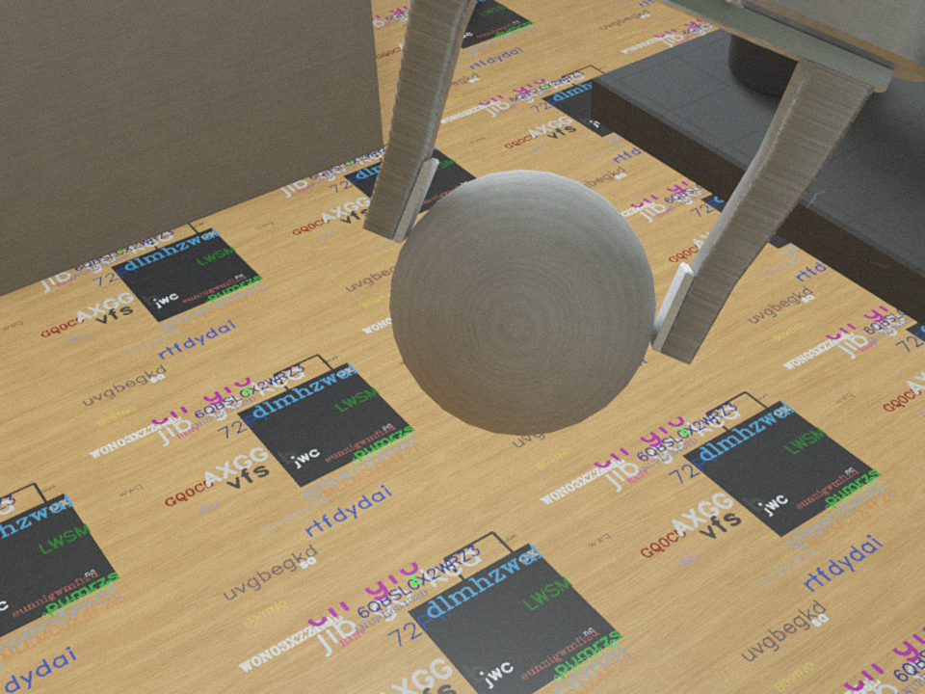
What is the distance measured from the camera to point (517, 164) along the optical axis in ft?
6.92

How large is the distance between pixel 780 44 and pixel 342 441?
53.27 inches

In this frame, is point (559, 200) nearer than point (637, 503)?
Yes

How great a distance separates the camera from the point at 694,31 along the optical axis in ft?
7.99

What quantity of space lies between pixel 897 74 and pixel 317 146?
1802mm

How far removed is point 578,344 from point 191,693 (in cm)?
114.9

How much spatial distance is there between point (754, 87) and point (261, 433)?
100.9 cm

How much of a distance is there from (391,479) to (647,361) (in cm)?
38.2

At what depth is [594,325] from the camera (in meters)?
0.31

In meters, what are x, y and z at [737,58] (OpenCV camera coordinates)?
(0.160, -0.168, 0.774)

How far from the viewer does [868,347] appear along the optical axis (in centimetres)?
173.6

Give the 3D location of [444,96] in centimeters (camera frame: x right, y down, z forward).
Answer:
(-0.4, -6.1, 32.6)

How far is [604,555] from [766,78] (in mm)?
814

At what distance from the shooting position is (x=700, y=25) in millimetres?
2453

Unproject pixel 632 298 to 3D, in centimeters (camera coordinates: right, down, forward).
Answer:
(4.0, -1.1, 31.4)

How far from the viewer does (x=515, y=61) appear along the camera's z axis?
2373 mm

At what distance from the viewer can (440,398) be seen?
32.4cm

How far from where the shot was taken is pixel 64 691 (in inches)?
53.72

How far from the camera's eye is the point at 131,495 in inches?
62.05

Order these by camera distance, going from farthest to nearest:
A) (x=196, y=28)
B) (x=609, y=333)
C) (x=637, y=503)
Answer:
(x=196, y=28) → (x=637, y=503) → (x=609, y=333)

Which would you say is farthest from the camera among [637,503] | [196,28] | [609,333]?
[196,28]

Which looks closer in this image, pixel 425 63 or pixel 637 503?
pixel 425 63

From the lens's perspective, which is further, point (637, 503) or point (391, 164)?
point (637, 503)
